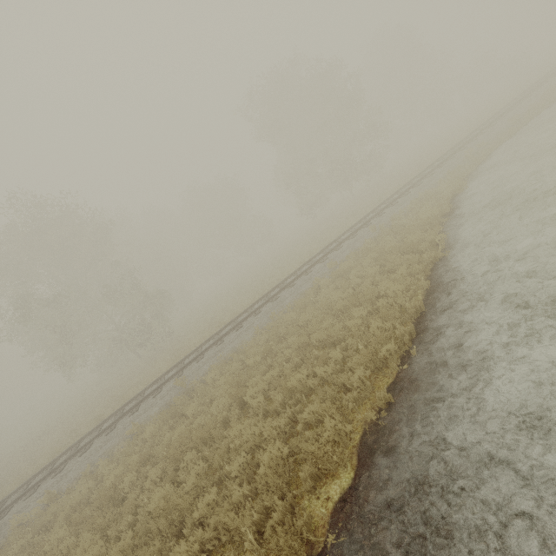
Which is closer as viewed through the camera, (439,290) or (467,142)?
(439,290)

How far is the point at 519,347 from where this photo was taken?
5094 millimetres

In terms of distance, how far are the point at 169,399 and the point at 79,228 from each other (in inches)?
851

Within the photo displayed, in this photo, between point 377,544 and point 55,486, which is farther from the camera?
point 55,486

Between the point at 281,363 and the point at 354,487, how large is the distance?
4.70m

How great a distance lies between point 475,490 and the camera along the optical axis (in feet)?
12.1

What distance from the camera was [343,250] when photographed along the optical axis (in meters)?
15.7

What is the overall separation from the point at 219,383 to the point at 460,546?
842 centimetres

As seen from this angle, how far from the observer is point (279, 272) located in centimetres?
2281

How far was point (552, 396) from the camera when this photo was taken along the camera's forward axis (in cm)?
415

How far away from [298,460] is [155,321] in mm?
22011

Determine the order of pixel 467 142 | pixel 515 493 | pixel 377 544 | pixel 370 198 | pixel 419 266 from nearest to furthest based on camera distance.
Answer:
pixel 515 493 < pixel 377 544 < pixel 419 266 < pixel 467 142 < pixel 370 198

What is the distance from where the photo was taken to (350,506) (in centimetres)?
435

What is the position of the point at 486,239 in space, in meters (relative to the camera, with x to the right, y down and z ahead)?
(6.72, -1.25, 8.98)

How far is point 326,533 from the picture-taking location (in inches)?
166

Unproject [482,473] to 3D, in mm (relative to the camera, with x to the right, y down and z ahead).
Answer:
(2816, 2684, 3826)

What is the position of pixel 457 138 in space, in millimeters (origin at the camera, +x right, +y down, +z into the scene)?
(16355, -12711, 25344)

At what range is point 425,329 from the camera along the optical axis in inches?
270

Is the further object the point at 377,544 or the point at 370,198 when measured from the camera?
the point at 370,198

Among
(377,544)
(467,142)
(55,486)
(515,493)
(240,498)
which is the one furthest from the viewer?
(467,142)

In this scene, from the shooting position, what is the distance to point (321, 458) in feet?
16.0
